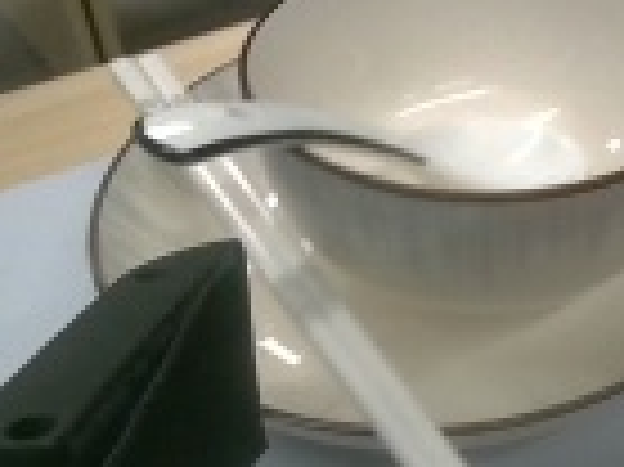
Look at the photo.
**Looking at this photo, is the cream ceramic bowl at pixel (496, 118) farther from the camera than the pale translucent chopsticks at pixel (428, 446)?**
yep

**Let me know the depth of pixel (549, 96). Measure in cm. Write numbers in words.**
twenty-seven centimetres

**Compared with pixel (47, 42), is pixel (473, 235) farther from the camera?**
nope

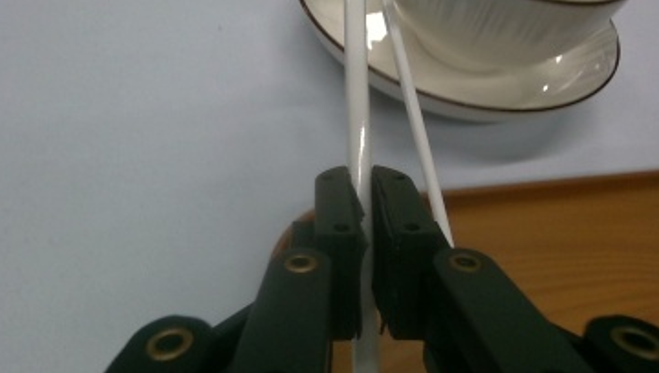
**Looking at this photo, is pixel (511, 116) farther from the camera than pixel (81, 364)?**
yep

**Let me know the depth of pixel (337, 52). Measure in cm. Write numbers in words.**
nineteen centimetres

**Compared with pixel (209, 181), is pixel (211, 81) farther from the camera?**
yep

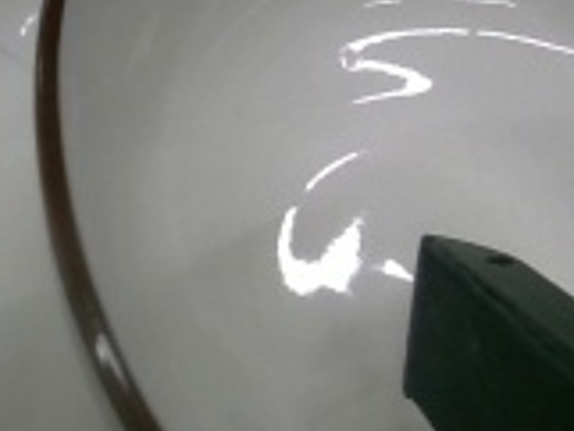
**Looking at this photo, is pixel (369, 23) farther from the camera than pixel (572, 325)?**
yep

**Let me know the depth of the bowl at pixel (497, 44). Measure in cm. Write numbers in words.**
sixteen centimetres

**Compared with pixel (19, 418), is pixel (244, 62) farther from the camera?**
yep

